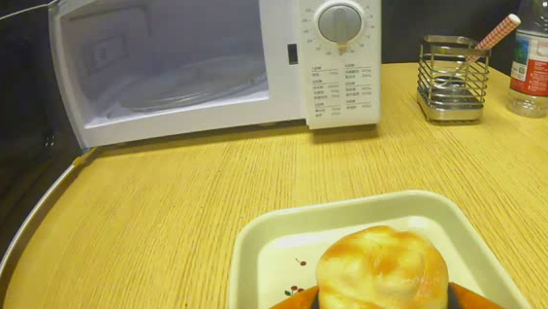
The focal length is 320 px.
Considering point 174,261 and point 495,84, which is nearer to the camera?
point 174,261

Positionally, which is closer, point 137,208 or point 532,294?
point 532,294

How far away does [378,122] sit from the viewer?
0.347 meters

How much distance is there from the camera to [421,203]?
0.190 m

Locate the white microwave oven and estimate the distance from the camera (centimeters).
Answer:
(338, 27), 25.2 centimeters

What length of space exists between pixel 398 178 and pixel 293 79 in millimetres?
146

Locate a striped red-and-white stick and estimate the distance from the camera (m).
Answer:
(498, 32), 0.229 m

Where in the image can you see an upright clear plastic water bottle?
(534, 62)

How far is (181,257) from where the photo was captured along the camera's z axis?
22.1 cm

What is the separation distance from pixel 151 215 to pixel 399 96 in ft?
1.158

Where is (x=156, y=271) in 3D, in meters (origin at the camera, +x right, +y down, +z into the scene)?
(-0.095, 0.094, 0.212)

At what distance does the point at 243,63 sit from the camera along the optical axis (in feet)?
1.013

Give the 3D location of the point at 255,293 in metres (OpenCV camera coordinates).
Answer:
(-0.017, 0.093, 0.174)

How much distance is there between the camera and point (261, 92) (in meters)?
0.325

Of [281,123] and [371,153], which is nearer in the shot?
[371,153]

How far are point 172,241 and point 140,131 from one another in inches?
7.46

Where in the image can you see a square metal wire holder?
[452,81]

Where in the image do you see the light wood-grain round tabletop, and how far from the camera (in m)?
(164, 212), 0.276 m

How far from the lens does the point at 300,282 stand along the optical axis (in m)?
0.177

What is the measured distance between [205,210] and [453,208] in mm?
196

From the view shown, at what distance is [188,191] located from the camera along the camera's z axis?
0.296 metres

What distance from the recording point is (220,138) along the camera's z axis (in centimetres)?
37.8

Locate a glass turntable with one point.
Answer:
[194,85]
